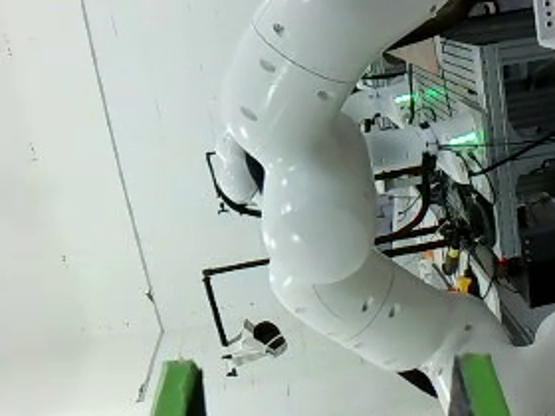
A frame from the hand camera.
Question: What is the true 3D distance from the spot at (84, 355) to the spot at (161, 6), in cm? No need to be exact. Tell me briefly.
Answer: About 254 cm, straight-line.

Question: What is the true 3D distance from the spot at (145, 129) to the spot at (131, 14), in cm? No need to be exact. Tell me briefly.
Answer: About 74 cm, straight-line.

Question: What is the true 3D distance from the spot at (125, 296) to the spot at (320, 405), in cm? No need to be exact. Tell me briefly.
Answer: About 164 cm, straight-line.

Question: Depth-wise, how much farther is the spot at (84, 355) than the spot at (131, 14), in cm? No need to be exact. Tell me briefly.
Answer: by 82 cm

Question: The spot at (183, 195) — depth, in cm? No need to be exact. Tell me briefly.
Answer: Around 469 cm.

